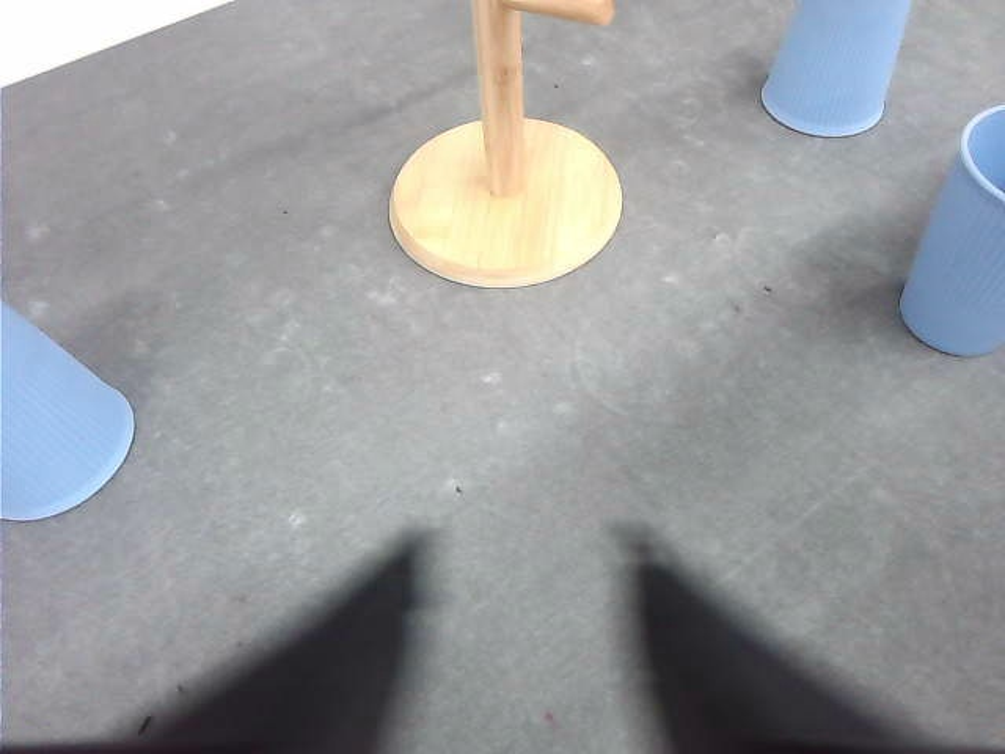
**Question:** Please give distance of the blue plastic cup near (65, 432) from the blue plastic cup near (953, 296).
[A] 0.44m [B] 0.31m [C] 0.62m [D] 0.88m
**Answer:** [A] 0.44m

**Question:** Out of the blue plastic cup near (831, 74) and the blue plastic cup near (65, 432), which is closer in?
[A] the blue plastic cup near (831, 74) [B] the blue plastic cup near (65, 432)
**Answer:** [B] the blue plastic cup near (65, 432)

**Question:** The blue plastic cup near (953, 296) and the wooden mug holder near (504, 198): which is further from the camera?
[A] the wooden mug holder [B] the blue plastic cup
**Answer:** [A] the wooden mug holder

